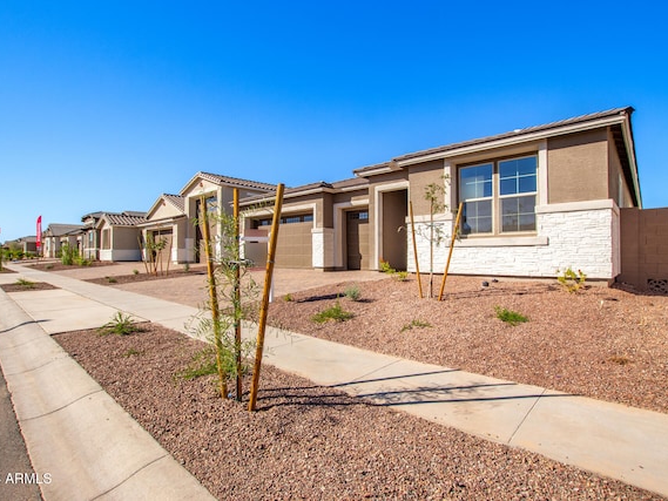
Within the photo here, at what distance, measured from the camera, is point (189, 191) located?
86.3 feet

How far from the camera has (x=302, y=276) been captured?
14562mm

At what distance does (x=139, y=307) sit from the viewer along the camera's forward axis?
9196 millimetres

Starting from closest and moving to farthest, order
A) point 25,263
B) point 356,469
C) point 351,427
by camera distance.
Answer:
point 356,469 → point 351,427 → point 25,263

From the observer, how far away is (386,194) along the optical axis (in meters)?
14.2

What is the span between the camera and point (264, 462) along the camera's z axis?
2.57 m

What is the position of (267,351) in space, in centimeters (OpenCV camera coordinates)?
(-98, 149, 515)

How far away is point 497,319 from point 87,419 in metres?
5.79

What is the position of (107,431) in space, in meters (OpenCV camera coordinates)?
(-2.01, 1.61, 3.15)

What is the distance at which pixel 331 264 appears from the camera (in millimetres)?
16354

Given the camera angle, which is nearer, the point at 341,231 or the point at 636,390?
the point at 636,390

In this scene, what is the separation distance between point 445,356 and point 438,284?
4.62m

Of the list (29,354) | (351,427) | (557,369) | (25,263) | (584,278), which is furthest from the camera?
(25,263)

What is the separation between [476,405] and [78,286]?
53.4 ft

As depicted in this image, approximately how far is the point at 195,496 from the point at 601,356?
4.80 meters

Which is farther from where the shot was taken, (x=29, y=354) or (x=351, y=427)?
(x=29, y=354)

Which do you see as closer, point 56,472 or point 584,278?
point 56,472

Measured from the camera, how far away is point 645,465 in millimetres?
2383

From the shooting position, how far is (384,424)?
3.04m

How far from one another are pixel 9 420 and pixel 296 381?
2.85 m

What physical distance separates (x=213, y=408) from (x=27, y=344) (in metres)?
5.05

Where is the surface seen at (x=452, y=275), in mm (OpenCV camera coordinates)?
(3572, 738, 10327)

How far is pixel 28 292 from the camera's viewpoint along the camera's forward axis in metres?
12.9
